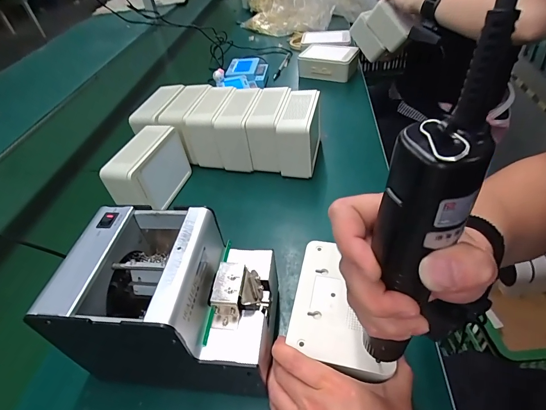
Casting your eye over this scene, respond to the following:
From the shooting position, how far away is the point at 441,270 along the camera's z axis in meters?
0.148

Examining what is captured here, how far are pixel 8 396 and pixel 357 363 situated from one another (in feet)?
1.247

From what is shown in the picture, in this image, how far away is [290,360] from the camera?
28.9 centimetres

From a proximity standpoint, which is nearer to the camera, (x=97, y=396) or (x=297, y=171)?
(x=97, y=396)

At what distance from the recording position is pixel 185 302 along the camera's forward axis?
262mm

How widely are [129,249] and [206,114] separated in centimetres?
29.8

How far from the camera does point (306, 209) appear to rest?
0.525 metres

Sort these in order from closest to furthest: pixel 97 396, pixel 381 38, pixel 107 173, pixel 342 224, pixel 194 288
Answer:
pixel 342 224, pixel 194 288, pixel 97 396, pixel 107 173, pixel 381 38

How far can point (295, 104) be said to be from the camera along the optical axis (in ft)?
1.927

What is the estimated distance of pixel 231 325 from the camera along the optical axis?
0.990ft

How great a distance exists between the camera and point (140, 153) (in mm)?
483

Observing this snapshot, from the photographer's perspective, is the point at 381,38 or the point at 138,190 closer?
the point at 138,190

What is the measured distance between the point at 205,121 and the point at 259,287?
0.322 metres

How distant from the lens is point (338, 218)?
188 mm

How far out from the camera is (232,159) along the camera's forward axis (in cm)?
57.9

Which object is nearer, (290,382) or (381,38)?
(290,382)

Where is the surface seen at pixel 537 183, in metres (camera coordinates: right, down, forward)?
(0.250, -0.021, 0.305)

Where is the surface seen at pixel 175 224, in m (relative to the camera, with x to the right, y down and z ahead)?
(-0.102, 0.020, 0.337)

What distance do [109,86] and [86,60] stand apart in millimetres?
130

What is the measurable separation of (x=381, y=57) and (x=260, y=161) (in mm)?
439

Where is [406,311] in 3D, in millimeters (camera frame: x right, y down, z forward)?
(75, 60, 183)

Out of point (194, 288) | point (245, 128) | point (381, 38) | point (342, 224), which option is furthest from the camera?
point (381, 38)

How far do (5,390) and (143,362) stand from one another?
0.181 meters
